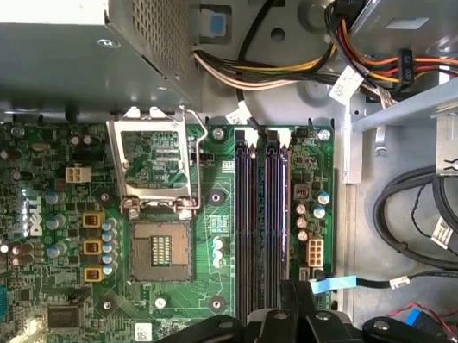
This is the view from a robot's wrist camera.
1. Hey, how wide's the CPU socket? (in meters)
My estimate is 0.041 m.
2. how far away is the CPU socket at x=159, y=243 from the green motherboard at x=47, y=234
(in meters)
Somewhere around 0.076 m.
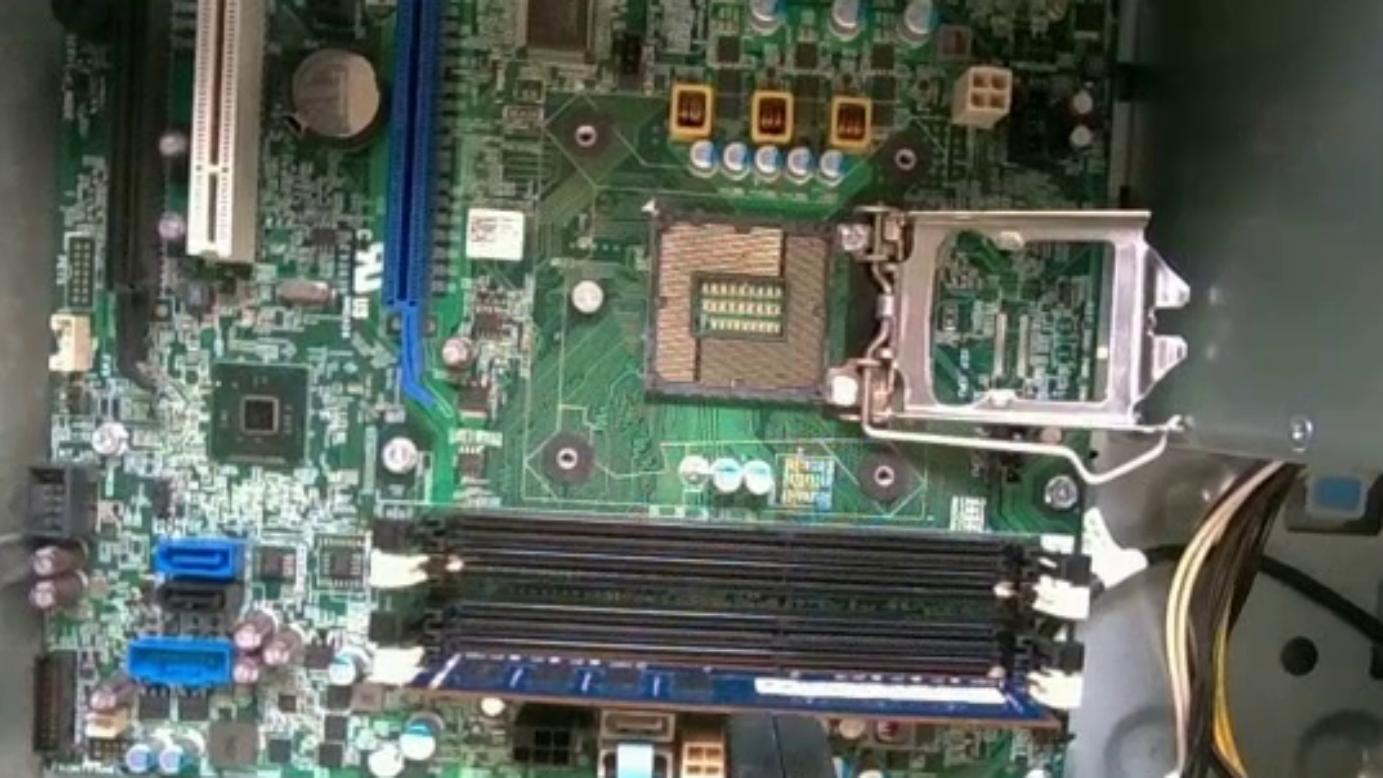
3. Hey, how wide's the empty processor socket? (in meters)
My estimate is 0.041 m.
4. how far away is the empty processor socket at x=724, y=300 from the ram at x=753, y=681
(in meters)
Somewhere around 0.087 m.
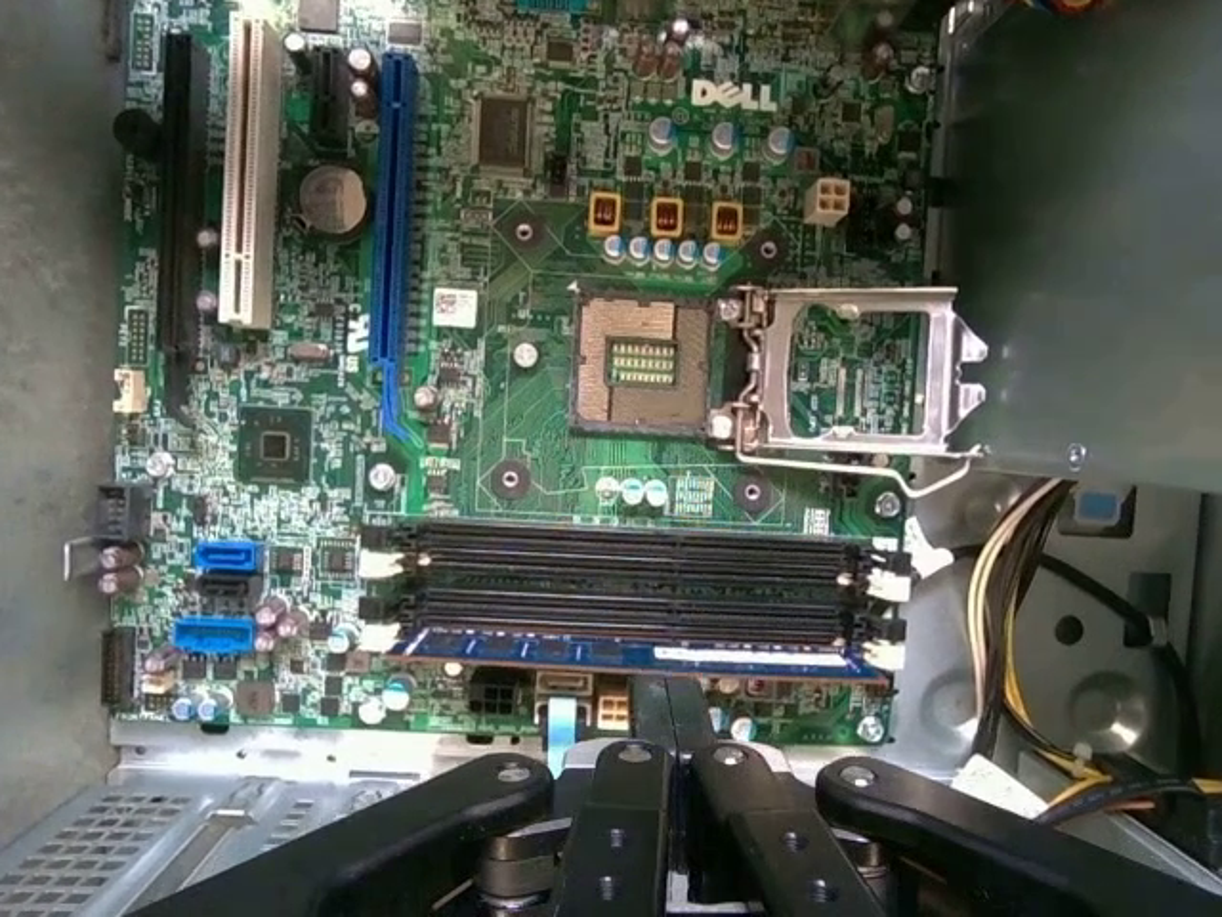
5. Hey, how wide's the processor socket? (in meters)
My estimate is 0.040 m.
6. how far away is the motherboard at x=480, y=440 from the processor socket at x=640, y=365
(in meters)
Somewhere around 0.054 m.
